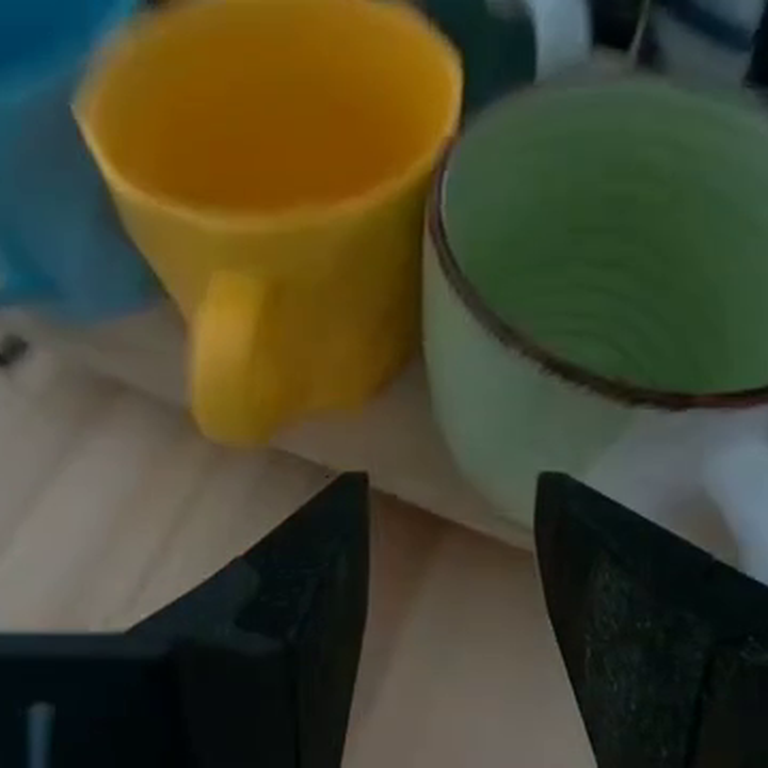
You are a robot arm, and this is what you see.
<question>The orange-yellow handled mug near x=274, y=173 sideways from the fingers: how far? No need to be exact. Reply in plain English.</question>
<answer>The arm's lateral step to align the jaws with the orange-yellow handled mug near x=274, y=173 is 51 mm to the left.</answer>
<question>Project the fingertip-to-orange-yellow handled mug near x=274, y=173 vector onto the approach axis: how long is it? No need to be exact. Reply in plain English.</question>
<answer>The axial distance from the jaws to the orange-yellow handled mug near x=274, y=173 is 134 mm.</answer>
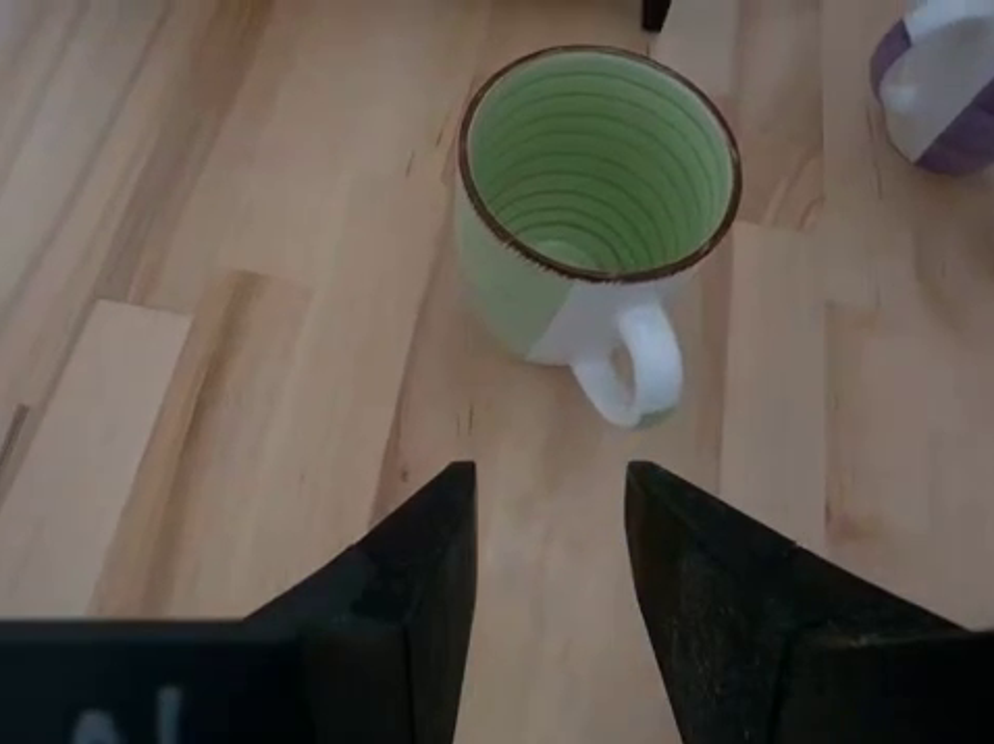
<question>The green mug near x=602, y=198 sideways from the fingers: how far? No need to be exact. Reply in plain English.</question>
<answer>The arm's lateral step to align the jaws with the green mug near x=602, y=198 is 29 mm to the right.</answer>
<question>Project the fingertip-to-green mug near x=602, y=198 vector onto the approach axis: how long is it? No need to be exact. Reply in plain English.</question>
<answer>The axial distance from the jaws to the green mug near x=602, y=198 is 174 mm.</answer>
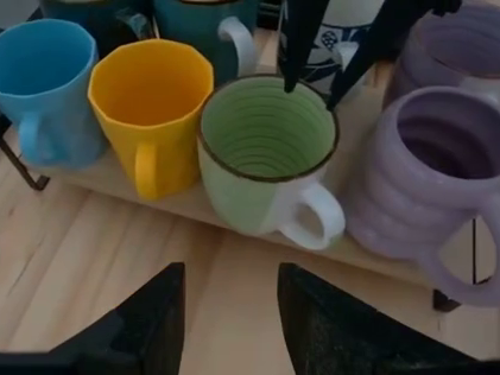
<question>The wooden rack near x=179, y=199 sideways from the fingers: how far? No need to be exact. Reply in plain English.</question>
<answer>The arm's lateral step to align the jaws with the wooden rack near x=179, y=199 is 31 mm to the left.</answer>
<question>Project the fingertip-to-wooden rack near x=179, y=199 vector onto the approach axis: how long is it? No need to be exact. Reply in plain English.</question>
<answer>The axial distance from the jaws to the wooden rack near x=179, y=199 is 223 mm.</answer>
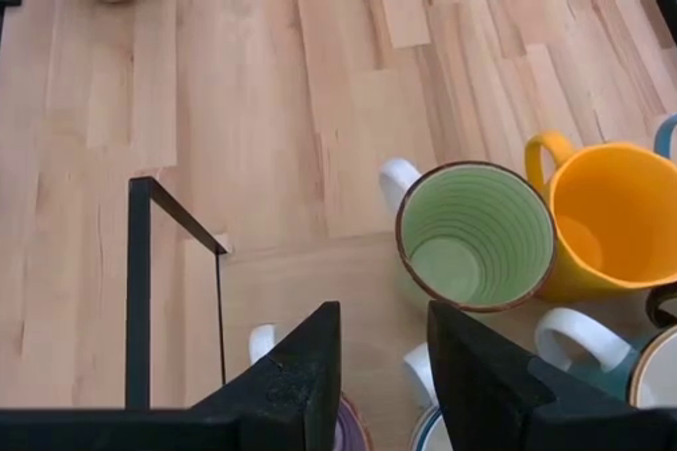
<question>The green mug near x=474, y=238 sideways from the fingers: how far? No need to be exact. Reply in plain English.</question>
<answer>The arm's lateral step to align the jaws with the green mug near x=474, y=238 is 83 mm to the right.</answer>
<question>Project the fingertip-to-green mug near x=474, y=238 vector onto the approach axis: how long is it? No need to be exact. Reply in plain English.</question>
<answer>The axial distance from the jaws to the green mug near x=474, y=238 is 206 mm.</answer>
